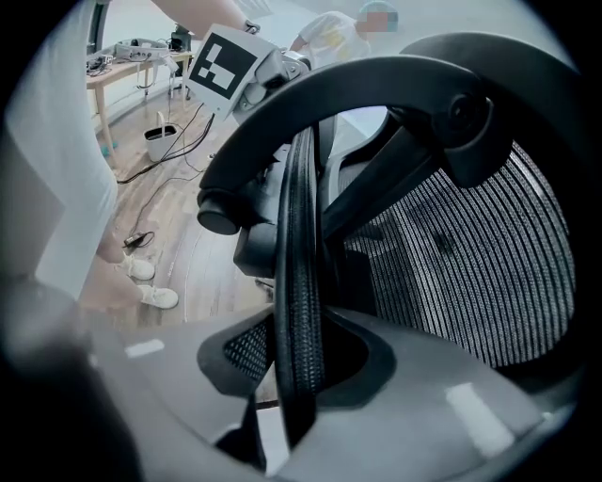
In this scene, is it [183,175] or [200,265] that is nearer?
[200,265]

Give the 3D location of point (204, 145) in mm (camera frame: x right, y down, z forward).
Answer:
(-1050, -998, 1202)

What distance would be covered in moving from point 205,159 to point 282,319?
5.388 feet

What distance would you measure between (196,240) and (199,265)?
18.0 cm

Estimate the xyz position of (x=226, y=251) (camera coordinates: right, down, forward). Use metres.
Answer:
(-0.550, 0.103, 0.963)

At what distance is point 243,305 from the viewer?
2.884ft

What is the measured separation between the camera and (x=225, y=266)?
3.017ft

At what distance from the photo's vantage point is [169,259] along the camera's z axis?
2.389 feet

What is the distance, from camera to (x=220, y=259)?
92.1 centimetres

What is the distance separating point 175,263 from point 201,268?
7.17 inches

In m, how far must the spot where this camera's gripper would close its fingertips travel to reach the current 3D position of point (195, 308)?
0.972

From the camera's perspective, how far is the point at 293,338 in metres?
0.074

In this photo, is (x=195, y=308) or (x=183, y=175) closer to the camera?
(x=195, y=308)

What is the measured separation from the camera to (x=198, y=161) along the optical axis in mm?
1095

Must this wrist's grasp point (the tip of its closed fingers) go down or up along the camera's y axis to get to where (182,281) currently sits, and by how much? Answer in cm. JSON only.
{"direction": "down", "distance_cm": 22.8}

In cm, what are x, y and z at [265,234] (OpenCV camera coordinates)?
(-2.8, -0.2, 10.8)

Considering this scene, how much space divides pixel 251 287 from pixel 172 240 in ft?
2.135

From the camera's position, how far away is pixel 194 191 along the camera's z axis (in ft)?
3.231

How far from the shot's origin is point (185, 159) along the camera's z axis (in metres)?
1.032

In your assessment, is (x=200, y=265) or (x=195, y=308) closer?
(x=195, y=308)

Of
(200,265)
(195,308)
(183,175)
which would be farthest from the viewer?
(183,175)

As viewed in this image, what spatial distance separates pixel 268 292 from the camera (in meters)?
1.012

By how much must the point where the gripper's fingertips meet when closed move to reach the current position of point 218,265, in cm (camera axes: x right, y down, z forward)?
(-56.9, 14.3, 79.0)

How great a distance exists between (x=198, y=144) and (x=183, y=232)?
1048 millimetres

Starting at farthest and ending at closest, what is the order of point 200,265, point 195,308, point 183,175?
point 183,175, point 200,265, point 195,308

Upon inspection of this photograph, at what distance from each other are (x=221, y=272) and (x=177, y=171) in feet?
3.240
